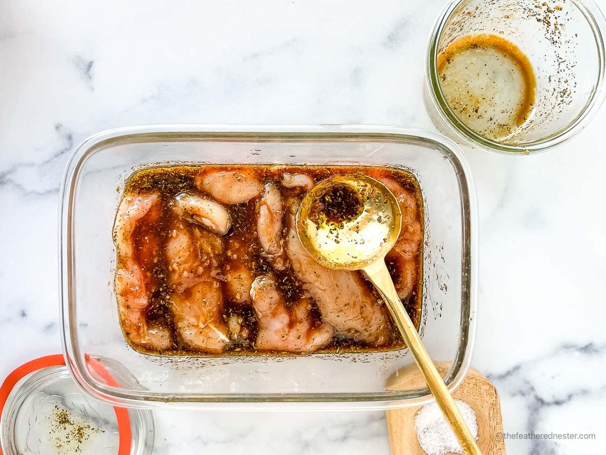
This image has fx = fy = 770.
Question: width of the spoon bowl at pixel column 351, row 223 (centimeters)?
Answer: 5.8

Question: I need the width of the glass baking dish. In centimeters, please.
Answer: 15.7

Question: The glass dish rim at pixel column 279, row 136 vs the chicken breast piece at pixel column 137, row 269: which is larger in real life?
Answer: glass dish rim

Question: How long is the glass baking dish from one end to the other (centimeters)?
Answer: 23.3

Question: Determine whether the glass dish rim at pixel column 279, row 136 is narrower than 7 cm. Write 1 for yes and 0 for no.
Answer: 0

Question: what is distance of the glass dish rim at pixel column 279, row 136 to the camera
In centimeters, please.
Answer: 42.3

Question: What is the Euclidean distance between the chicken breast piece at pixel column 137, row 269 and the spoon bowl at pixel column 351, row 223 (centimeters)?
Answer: 12.4

